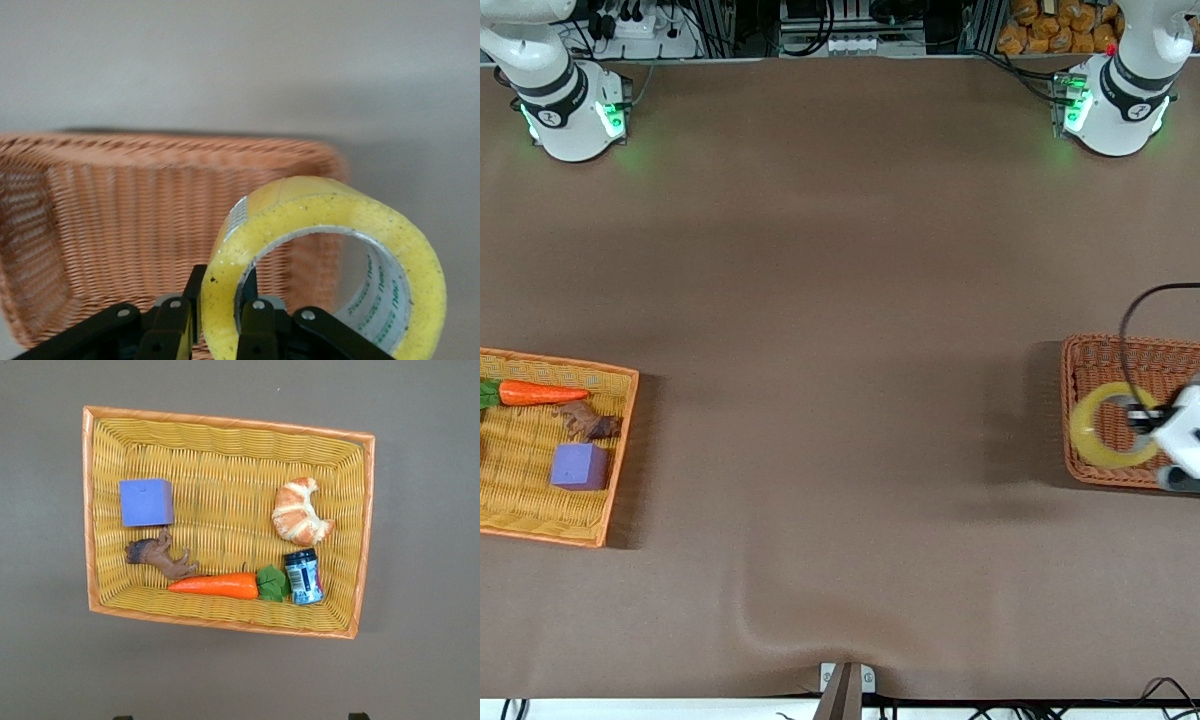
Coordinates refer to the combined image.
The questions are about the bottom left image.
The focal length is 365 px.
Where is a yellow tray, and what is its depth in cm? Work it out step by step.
Location: (363, 540)
Edge pixels: (84, 510), (369, 537)
Span in the image = √((369 − 84)² + (537 − 510)²) = 286 px
Physical span ≈ 39.9 cm
Depth = focal length × physical span / span in the image = 365 × 39.9 / 286 = 50.9 cm
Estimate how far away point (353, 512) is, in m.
0.529
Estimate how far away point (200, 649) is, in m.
0.603
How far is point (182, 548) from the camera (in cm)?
57.6
